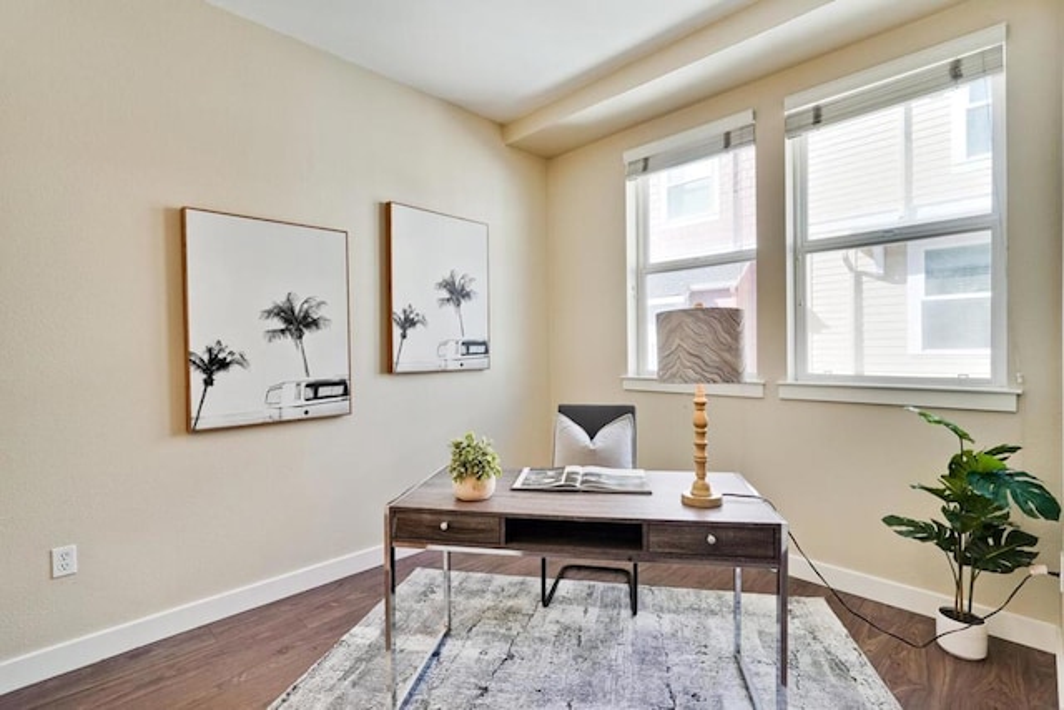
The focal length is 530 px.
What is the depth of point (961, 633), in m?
2.04
